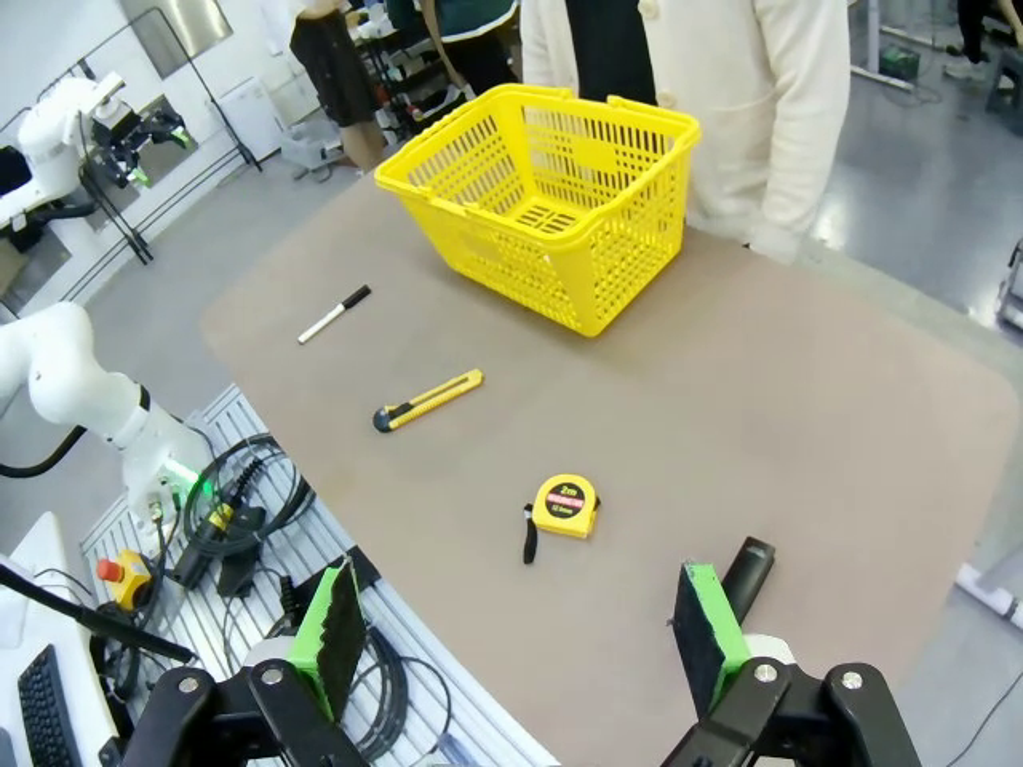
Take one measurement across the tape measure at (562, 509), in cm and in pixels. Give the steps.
Physical span ≈ 7.4 cm
Opposite edges: (528, 526), (596, 494)
Apparent span = √((596 - 528)² + (526 - 494)²) = 75 px
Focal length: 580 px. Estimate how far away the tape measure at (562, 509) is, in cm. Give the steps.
Distance = focal length × physical span / apparent span = 580 × 7.4 / 75 = 57.2 cm
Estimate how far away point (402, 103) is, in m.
3.01
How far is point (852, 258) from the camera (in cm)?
180.9
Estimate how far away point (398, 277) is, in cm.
87.2
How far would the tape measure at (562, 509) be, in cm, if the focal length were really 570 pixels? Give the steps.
Distance = focal length × physical span / apparent span = 570 × 7.4 / 75 = 56.2 cm
